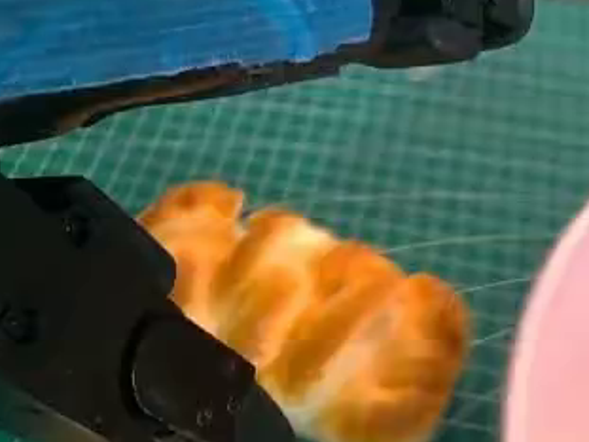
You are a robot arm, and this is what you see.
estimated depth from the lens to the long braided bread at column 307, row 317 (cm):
21.1
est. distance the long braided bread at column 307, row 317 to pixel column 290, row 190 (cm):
9.1
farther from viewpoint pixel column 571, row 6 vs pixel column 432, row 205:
pixel column 571, row 6
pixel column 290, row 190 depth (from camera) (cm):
29.4
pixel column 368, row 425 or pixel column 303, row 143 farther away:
pixel column 303, row 143
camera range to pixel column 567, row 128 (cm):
30.4
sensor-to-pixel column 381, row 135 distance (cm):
30.6
